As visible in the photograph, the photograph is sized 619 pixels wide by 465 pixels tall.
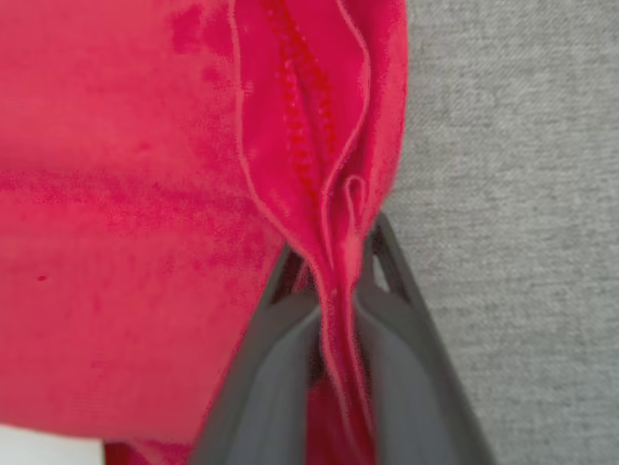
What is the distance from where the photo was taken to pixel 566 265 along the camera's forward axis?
4.18 inches

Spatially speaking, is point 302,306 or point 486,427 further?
point 486,427

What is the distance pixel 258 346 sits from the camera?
0.074m

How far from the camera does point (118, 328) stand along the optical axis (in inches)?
4.24

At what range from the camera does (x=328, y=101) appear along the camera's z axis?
0.334 ft

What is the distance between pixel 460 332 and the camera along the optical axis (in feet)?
0.348

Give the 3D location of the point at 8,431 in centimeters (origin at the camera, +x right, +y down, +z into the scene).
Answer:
(-5.6, 3.7, 10.6)

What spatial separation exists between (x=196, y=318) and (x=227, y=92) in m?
0.045

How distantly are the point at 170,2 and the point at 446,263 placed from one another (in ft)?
0.264

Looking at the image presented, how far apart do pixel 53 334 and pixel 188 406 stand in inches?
1.18

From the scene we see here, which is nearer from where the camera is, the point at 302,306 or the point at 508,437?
the point at 302,306

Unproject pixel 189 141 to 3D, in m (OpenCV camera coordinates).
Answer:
(-0.024, -0.018, 0.110)

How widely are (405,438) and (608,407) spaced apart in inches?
2.33

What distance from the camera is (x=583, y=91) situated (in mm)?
111

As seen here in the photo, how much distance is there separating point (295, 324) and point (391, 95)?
4.7 centimetres

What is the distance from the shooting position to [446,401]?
0.067 m

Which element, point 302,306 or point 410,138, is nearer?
point 302,306

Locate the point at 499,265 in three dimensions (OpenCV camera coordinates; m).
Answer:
(0.037, 0.006, 0.107)

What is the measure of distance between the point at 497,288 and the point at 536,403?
0.85 inches

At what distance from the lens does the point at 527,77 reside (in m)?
0.113

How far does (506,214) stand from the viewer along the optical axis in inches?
4.27
